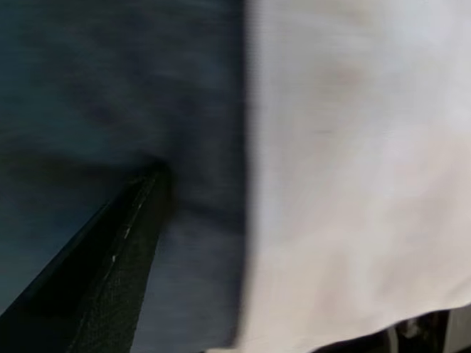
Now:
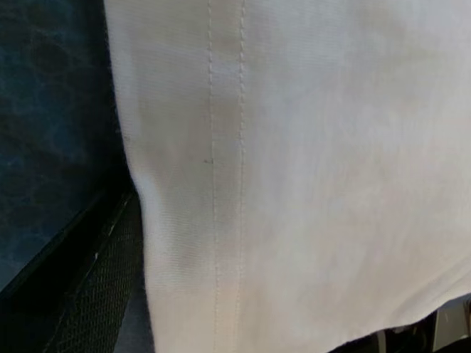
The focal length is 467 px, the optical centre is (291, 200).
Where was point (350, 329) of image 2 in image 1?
[410, 307]
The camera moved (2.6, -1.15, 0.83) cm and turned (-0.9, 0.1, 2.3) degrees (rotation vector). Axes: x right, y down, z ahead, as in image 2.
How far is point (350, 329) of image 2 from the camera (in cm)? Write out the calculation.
Same point in image 1: (410, 307)
Lens distortion: small
With the camera's turn undone = (410, 307) rotated by (0.9, -0.1, -2.3) degrees = (413, 294)
Disparity in x = 413 - 350 = 63 px
Pixels from centre = 413 - 291 = 122 px
Depth = (focal length * move right - pixels from centre * move ahead) / disparity = (467 * 2.6 - 122 * 0.83) / 63 = (1214.2 - 101.26) / 63 = 1112.94 / 63 = 17.7 cm
